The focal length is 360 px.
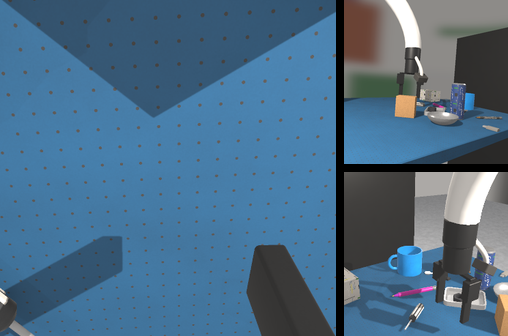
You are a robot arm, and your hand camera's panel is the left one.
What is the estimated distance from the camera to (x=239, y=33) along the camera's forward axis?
0.128 metres

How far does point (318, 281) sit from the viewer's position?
19.2 centimetres

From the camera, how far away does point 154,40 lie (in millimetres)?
126

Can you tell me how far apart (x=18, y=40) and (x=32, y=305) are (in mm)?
137

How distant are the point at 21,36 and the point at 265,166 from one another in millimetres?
108

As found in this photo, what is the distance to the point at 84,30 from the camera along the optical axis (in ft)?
0.402

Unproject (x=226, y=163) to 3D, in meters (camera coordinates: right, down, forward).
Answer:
(0.025, -0.002, 0.153)

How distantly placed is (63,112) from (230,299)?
0.434ft

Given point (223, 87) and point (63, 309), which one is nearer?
point (223, 87)

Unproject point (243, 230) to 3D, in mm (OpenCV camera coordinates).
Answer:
(35, 29, 172)

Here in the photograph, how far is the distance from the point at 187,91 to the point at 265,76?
0.029 meters

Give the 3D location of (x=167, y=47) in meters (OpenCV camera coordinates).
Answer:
(0.000, -0.043, 0.128)

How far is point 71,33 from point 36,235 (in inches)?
3.70

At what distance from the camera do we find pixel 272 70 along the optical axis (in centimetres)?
13.5

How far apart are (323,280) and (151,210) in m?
0.101

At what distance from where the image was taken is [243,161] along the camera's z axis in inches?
6.04

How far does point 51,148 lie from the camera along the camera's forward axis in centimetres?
14.3

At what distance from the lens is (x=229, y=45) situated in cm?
12.9

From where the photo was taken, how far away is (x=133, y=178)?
0.503 ft
